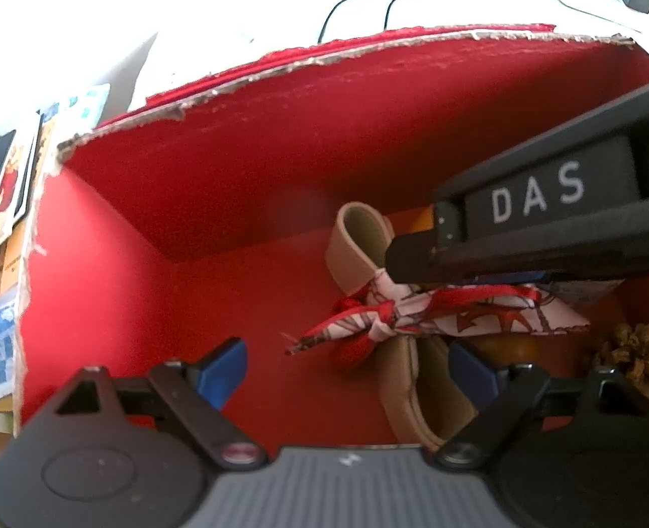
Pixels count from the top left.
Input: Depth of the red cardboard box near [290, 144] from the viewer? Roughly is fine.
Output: About 164 mm
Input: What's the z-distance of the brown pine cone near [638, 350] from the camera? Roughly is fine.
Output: About 140 mm
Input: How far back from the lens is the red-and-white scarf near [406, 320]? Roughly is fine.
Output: About 153 mm
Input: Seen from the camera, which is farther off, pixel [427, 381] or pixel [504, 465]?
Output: Pixel [427, 381]
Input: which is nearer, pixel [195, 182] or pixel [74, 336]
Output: Pixel [74, 336]
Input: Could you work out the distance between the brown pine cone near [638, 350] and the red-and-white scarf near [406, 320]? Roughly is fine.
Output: About 130 mm
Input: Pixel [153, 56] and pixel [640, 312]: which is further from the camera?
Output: Pixel [153, 56]
